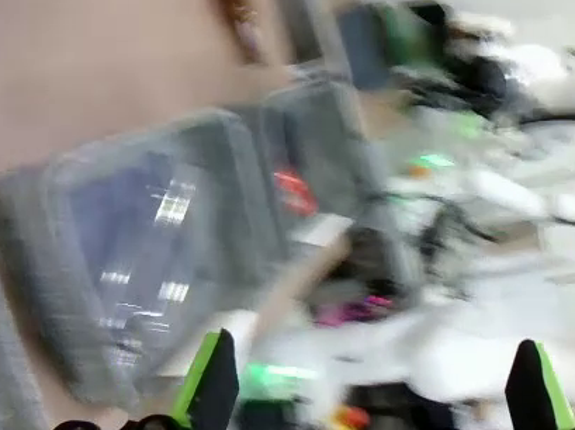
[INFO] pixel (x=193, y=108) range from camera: 68.6 cm
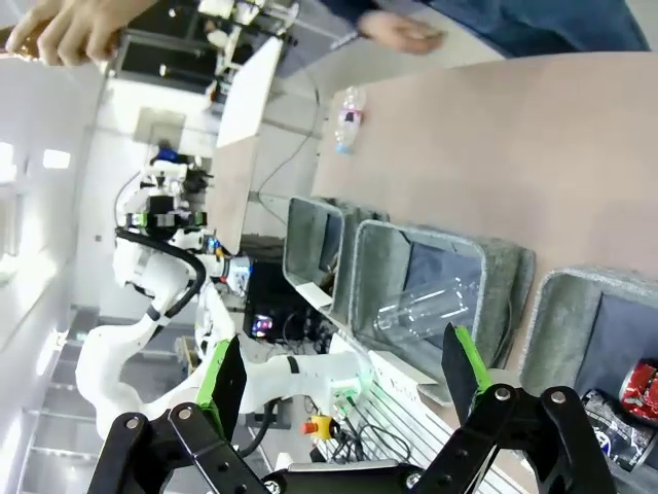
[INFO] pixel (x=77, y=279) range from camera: 431.1 cm
